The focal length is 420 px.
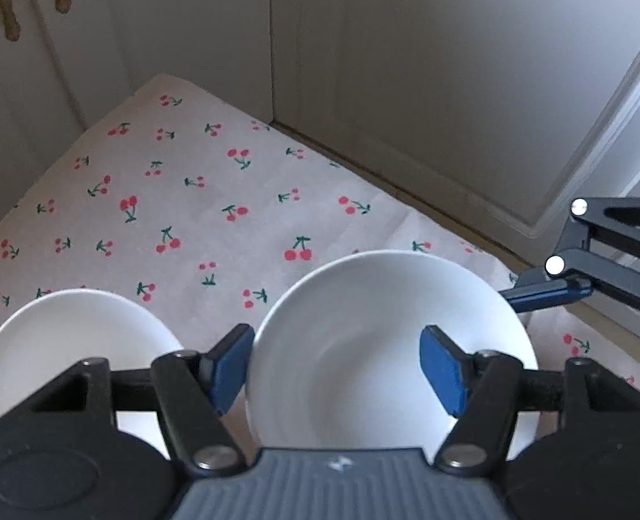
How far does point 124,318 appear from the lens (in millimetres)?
152

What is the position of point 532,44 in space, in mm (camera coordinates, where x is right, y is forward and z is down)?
(265, 428, -267)

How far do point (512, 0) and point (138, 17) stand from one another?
462 mm

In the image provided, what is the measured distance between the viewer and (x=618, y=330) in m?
0.701

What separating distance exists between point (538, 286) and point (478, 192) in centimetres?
58.7

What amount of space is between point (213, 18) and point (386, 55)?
272mm

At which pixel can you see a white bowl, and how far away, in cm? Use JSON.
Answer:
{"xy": [345, 306], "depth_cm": 16.5}

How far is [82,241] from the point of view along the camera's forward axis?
0.220 meters

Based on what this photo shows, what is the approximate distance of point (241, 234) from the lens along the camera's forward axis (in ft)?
0.743

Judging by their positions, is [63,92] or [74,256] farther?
[63,92]

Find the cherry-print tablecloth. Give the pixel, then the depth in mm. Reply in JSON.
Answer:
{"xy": [146, 204], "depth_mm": 232}

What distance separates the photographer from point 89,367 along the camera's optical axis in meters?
0.090

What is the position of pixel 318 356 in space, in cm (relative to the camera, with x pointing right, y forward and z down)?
(-0.1, 16.3, 3.8)

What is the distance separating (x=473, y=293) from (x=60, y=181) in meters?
0.252

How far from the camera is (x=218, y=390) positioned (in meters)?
0.106

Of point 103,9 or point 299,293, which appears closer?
point 299,293

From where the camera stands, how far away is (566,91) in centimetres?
44.6

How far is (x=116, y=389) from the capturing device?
94 millimetres

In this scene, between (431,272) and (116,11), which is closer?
(431,272)
